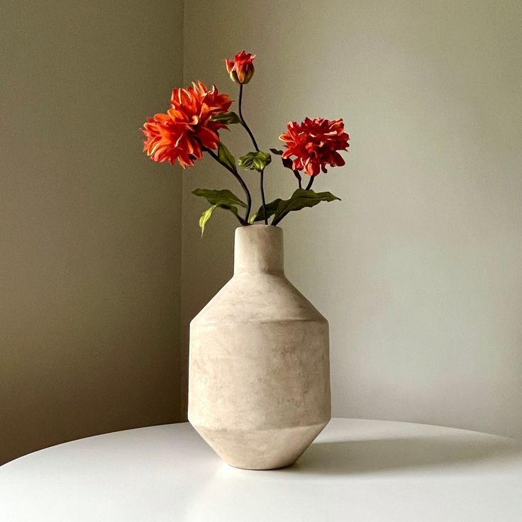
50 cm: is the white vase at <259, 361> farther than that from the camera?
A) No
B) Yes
B)
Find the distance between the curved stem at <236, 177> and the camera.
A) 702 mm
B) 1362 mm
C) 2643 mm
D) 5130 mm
B)
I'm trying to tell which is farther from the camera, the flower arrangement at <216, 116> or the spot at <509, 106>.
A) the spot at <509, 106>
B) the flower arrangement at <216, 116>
A)
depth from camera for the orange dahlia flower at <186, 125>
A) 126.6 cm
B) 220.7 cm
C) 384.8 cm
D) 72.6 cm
A)
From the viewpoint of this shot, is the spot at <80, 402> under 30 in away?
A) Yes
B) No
B)
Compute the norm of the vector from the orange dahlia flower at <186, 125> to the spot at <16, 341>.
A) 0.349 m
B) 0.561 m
B)
